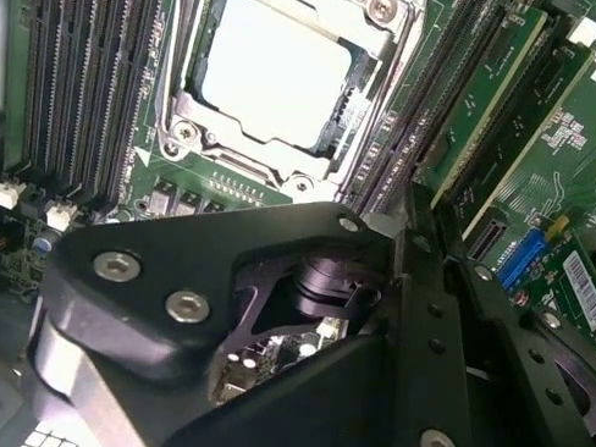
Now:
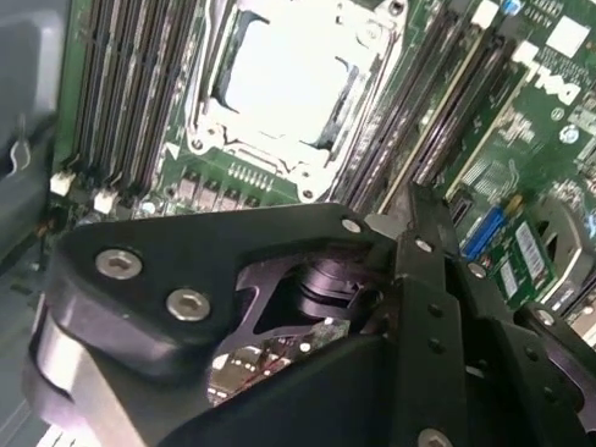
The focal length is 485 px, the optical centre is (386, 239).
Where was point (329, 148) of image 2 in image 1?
[330, 155]
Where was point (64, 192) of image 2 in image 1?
[10, 205]
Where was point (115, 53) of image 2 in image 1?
[66, 35]
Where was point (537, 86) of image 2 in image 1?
[594, 78]
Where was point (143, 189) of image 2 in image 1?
[108, 203]
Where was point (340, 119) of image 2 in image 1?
[343, 119]
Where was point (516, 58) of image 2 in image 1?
[573, 38]
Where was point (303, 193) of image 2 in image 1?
hidden
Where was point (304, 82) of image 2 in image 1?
[299, 72]
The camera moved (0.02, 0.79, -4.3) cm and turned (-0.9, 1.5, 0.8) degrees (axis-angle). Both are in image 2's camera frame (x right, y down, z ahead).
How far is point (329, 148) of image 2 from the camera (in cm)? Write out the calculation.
In image 1: (330, 155)
Lens distortion: small
With the camera's turn undone = (330, 155) rotated by (0.9, -1.5, -0.8) degrees = (316, 148)
Shift in x = 316 - 329 = -13 px
Pixels from centre = 316 - 386 = -70 px
Depth = (focal length * move right - pixels from centre * move ahead) / shift = (485 * 0.02 - (-70) * (-4.3)) / (-13) = (9.7 - 301) / (-13) = -291.3 / (-13) = 22.4 cm
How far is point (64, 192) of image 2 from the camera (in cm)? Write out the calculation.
In image 1: (10, 205)
Lens distortion: small
With the camera's turn undone = (10, 205) rotated by (0.9, -1.5, -0.8) degrees = (-12, 202)
Shift in x = -12 - 64 = -76 px
Pixels from centre = -12 - 386 = -398 px
Depth = (focal length * move right - pixels from centre * move ahead) / shift = (485 * 0.02 - (-398) * (-4.3)) / (-76) = (9.7 - 1711.4) / (-76) = -1701.7 / (-76) = 22.4 cm
